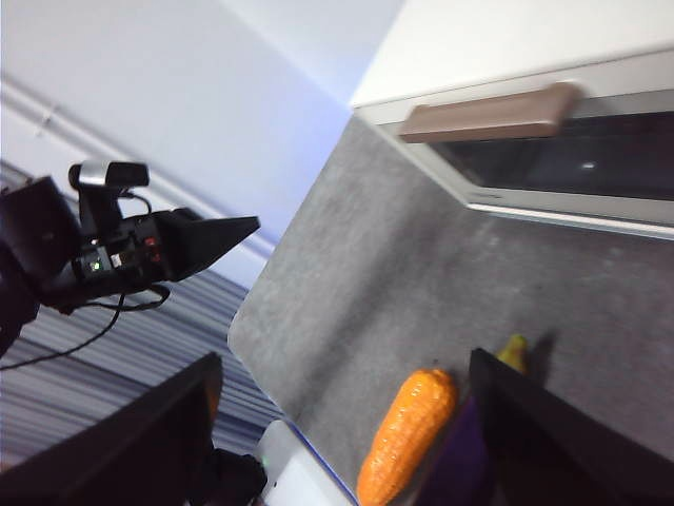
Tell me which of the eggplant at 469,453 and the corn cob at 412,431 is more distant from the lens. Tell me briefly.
Farther: the corn cob
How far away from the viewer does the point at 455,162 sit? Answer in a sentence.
The point at 455,162 sits about 418 mm away.
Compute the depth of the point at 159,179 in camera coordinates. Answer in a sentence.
Its depth is about 1076 mm.
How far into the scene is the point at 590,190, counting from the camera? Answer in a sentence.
I'd estimate 344 mm.
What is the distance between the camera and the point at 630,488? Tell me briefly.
Estimated at 65 mm.
